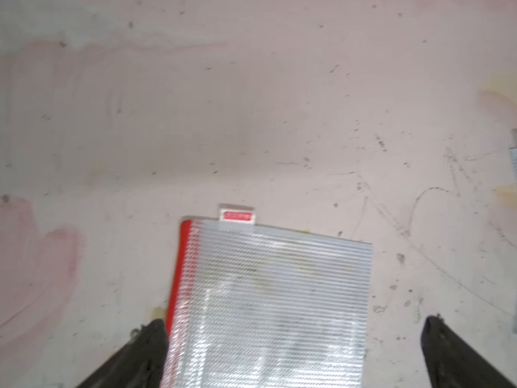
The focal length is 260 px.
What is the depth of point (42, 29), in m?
0.222
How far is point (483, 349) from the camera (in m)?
0.263
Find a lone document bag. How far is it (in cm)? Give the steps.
Location: (270, 301)
Endpoints: (168, 314), (365, 335)
Apparent span = √((365 - 168)² + (335 - 314)²) = 198 px
Real span ≈ 17.6 cm
Distance = focal length × real span / apparent span = 260 × 17.6 / 198 = 23.1 cm
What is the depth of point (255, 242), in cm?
23.2
